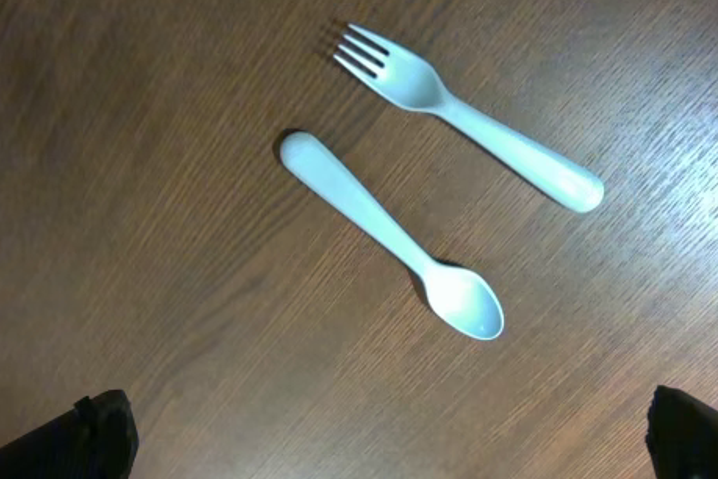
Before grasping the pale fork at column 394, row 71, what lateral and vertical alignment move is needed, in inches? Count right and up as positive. 0.3, 1.6
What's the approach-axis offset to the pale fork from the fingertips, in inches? 7.4
